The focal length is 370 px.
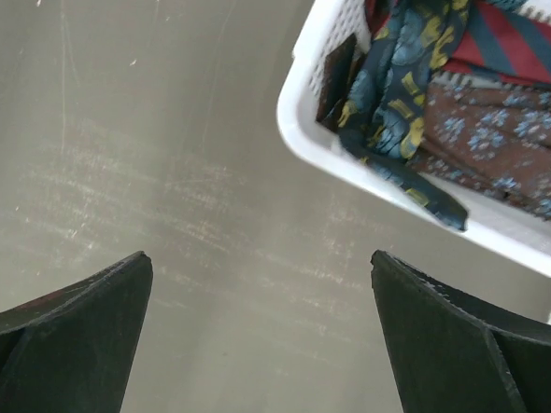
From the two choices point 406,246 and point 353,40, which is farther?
point 406,246

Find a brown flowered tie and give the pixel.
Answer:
(504, 133)

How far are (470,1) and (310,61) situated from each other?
6.91 inches

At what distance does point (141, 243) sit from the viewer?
0.378 meters

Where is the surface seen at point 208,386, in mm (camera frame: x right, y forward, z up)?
(-72, 388, -194)

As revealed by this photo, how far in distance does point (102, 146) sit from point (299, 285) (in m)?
0.247

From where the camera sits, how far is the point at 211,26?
1.171 feet

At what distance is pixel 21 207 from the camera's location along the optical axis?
1.249 feet

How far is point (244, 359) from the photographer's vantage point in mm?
384

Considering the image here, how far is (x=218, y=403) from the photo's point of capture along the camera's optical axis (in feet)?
1.279

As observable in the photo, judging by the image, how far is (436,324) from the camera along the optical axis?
9.5cm

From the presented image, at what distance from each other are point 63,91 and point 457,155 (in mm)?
386

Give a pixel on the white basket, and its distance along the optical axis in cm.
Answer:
(299,114), 26.4 cm

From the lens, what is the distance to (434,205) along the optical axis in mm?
237

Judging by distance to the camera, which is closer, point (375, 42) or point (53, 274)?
point (375, 42)

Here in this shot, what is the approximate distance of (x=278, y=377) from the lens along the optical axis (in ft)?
1.262

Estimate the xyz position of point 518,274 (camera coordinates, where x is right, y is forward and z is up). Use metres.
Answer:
(0.243, 0.364, -0.068)

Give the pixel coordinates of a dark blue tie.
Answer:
[392, 87]

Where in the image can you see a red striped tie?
(518, 44)

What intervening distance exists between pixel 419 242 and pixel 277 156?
166mm

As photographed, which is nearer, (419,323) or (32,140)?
(419,323)
